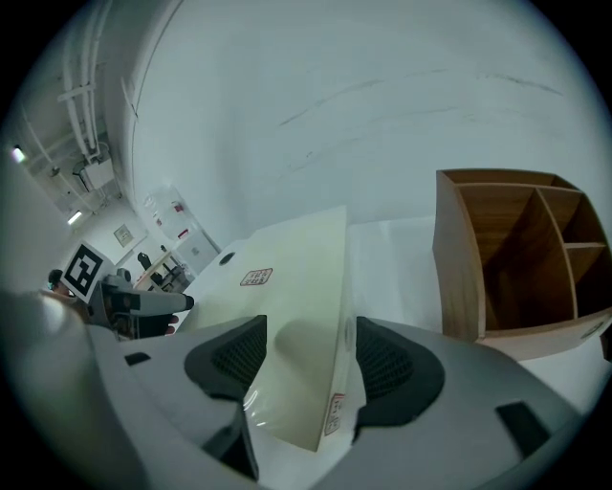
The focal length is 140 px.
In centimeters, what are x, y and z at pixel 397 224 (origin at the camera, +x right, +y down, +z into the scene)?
(18.1, -4.0, 26.1)

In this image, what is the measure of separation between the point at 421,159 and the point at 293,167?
0.42 meters

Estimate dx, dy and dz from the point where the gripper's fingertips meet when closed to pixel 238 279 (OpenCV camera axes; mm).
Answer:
(-78, -9, 62)

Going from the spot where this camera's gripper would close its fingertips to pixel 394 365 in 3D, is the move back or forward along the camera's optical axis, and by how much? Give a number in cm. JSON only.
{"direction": "back", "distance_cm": 5.3}

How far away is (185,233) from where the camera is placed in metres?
1.01

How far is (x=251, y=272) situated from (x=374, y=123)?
46.6cm

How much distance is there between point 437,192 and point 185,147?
1088 mm

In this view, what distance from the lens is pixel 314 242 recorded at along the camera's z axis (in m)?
0.17

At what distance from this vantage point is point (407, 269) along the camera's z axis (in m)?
0.18

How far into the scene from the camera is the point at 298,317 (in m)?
0.11

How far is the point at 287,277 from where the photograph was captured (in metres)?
0.15

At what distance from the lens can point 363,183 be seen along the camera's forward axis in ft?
1.42

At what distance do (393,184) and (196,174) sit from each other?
1.02 metres

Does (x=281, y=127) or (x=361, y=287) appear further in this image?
(x=281, y=127)

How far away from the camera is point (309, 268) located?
14.5 cm

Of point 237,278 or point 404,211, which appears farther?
point 404,211

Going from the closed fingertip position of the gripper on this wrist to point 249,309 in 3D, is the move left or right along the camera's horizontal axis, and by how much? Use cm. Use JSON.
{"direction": "left", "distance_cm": 5.1}

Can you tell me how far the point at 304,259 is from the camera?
0.15 m

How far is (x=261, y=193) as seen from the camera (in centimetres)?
62.5

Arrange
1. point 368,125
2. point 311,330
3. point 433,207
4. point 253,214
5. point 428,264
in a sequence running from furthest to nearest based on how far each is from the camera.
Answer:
point 253,214, point 433,207, point 368,125, point 428,264, point 311,330

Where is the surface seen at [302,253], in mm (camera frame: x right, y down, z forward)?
(-5, 10, 164)

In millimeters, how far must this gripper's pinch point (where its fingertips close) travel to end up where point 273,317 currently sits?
28

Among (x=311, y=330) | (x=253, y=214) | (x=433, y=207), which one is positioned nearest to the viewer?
(x=311, y=330)

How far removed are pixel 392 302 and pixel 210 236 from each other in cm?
137.8

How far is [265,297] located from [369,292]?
132 millimetres

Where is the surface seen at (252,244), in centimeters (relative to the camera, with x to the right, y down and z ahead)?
(-9.3, 0.0, 24.1)

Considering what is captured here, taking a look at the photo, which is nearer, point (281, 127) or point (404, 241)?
point (404, 241)
